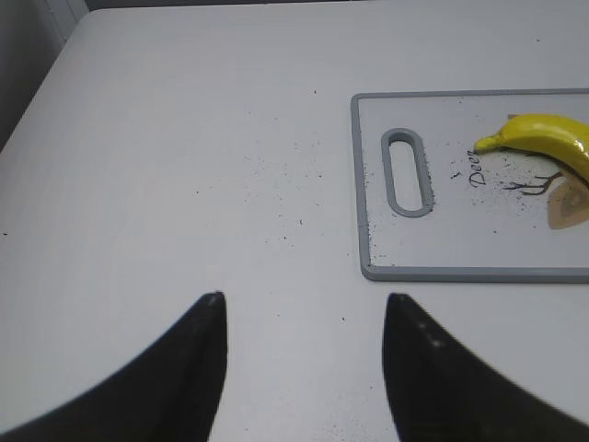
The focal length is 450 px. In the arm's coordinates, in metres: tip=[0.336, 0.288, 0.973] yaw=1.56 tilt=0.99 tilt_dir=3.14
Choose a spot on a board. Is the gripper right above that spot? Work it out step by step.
Board: pixel (368, 184)
Spot straight below the gripper: below the picture
Gap right in the picture ≈ 0.063 m
Gap up in the picture ≈ 0.223 m
Picture right, in the arm's axes = (cos(yaw), sin(yaw)) = (cos(1.56), sin(1.56)) = (0.011, 1.000)
Picture up, in the arm's axes = (-sin(yaw), cos(yaw)) = (-1.000, 0.011)
Move = gap right × picture right + gap up × picture up = 0.063 × (0.011, 1.000) + 0.223 × (-1.000, 0.011) = (-0.222, 0.065) m
New position = tip + move = (0.336, 0.288) + (-0.222, 0.065) = (0.114, 0.353) m
Distance to move = √((-0.222)² + 0.065²) = 0.231 m
Lined up (within 0.02 m)? 0.231 ≥ 0.02, so no
